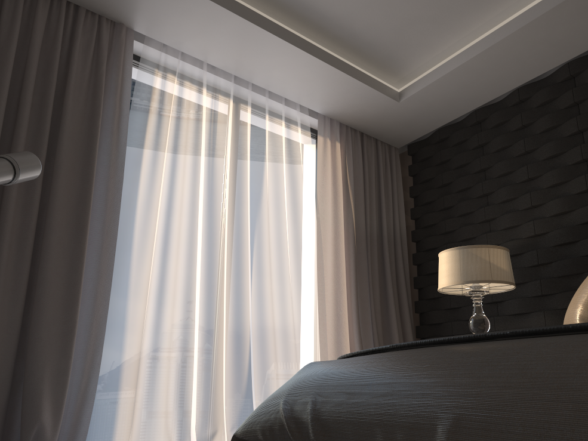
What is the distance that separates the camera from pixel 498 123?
374cm

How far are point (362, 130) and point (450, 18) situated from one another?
1336mm

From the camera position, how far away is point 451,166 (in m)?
4.12

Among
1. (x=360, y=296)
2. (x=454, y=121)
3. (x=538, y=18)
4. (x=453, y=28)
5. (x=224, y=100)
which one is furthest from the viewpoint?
(x=454, y=121)

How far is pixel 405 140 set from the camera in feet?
14.9

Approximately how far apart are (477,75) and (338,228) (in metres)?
1.48

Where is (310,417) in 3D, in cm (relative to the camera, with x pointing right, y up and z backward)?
(4, -51, -137)

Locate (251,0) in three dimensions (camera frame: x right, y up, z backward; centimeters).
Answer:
(-25, 132, -320)

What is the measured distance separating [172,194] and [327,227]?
3.98ft

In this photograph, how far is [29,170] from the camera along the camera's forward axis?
7.24 ft

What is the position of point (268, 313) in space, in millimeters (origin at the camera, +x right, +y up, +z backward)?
(-163, -603, -3450)

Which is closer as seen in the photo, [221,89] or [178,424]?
[178,424]

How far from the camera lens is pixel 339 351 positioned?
371 cm

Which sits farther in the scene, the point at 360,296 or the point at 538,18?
the point at 360,296

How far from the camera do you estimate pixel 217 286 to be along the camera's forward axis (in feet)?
10.6

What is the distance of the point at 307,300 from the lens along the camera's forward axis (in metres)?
3.70

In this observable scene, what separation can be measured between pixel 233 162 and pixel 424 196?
167 cm

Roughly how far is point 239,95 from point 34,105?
51.7 inches

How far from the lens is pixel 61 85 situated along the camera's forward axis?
294 cm

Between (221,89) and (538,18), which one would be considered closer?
(538,18)

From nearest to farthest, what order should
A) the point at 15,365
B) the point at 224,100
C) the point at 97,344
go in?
the point at 15,365 → the point at 97,344 → the point at 224,100

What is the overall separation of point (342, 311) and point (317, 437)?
8.14ft

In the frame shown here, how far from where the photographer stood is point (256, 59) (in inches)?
137
